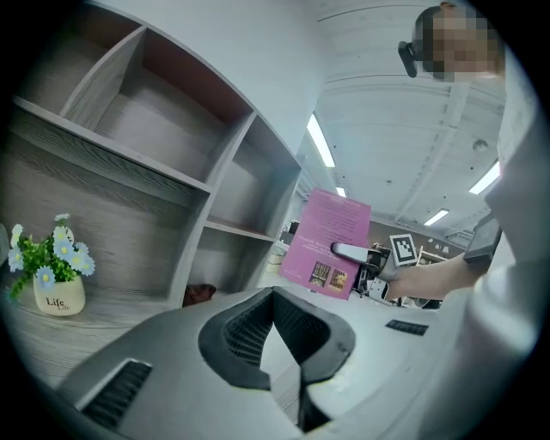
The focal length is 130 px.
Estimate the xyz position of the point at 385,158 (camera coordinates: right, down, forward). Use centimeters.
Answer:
(202.2, -110.4, 185.6)

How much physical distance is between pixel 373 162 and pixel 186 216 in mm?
3057

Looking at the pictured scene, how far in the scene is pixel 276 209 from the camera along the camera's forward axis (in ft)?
1.577

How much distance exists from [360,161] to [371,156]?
30.2cm

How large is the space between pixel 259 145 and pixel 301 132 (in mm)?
361

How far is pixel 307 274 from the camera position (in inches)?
10.19

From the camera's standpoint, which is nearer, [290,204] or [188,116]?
[188,116]

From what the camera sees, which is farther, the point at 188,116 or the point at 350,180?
the point at 350,180

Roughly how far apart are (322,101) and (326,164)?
1.123 metres

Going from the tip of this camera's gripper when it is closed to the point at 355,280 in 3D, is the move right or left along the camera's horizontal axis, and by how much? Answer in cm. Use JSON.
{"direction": "right", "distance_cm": 16.7}

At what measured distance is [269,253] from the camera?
44.4 cm

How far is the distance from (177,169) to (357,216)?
468 mm

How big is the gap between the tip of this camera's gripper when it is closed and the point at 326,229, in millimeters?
215

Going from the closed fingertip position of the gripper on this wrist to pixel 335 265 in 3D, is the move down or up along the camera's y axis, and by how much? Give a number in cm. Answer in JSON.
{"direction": "down", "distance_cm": 4.9}

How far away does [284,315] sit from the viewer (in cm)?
8.4

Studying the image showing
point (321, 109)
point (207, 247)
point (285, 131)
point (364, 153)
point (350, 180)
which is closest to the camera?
point (207, 247)

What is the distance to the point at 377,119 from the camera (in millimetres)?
1259

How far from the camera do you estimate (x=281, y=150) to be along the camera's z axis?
39.6cm

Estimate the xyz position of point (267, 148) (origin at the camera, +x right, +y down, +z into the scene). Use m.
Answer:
(-0.028, -0.236, 0.405)

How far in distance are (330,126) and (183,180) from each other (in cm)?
245.4

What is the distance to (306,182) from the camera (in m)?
4.435

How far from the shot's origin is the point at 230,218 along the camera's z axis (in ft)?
1.444

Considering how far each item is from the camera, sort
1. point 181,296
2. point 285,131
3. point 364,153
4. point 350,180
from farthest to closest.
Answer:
point 350,180 → point 364,153 → point 285,131 → point 181,296

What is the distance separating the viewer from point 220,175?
0.807 ft

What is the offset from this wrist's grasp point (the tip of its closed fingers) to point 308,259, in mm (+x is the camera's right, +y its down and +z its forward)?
(64, 38, 161)

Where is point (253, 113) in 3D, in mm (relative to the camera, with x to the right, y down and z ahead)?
(-54, -246, 255)
